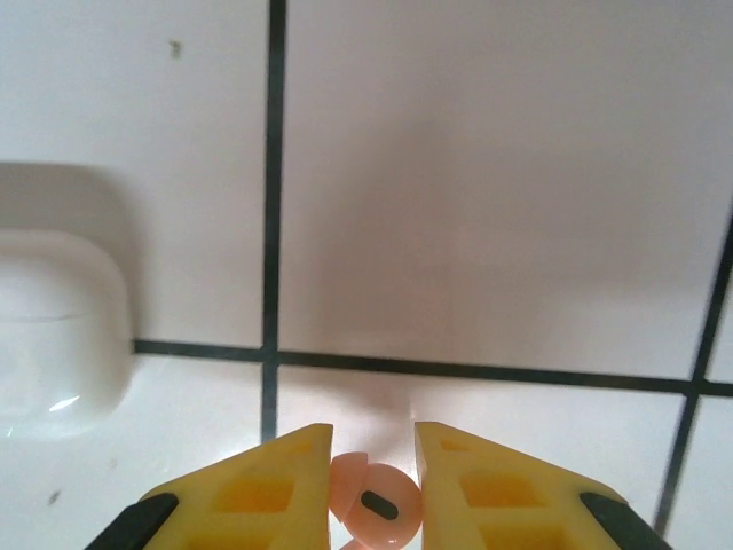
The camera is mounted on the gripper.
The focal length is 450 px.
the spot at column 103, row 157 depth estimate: 97 mm.
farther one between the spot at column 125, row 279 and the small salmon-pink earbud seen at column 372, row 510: The spot at column 125, row 279.
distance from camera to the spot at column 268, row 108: 93 mm.
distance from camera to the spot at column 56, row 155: 97 mm.
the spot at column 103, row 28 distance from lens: 91 mm.
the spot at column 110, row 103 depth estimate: 94 mm.
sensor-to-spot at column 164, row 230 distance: 100 mm.
